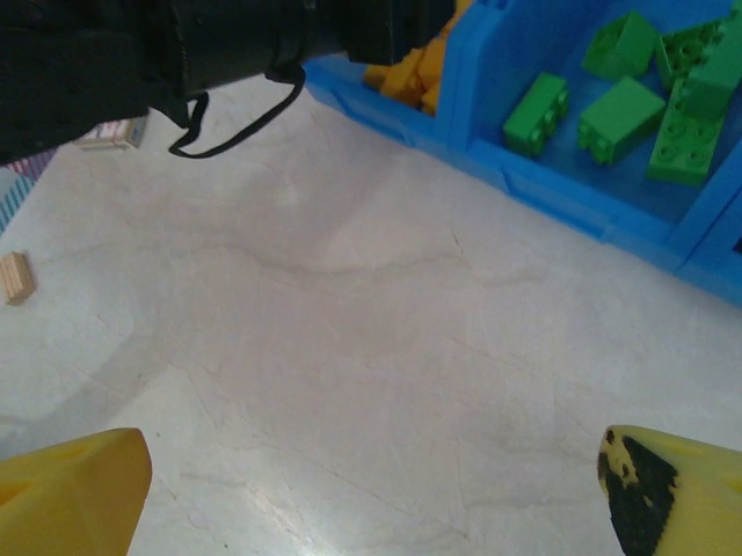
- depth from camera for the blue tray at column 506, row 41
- 267 millimetres
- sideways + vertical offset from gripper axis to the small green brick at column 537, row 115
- 113 millimetres right / 37 millimetres up
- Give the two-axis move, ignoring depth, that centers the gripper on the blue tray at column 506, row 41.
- 80 millimetres right / 81 millimetres up
